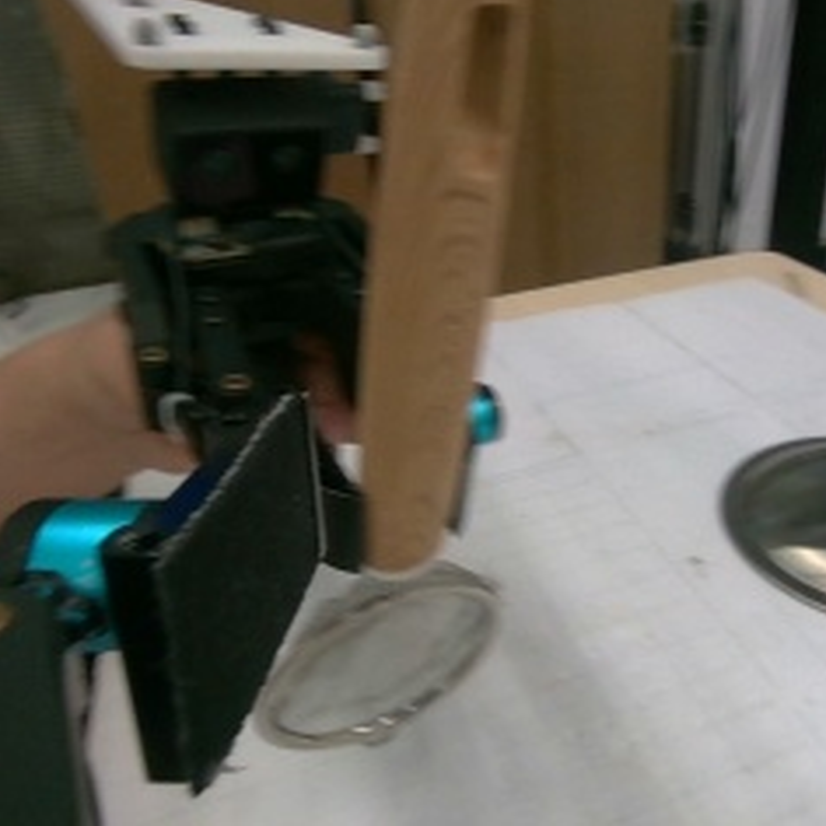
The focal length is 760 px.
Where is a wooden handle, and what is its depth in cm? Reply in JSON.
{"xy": [460, 47], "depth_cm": 10.4}
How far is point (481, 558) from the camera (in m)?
0.367
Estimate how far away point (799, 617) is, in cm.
32.1
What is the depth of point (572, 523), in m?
0.386
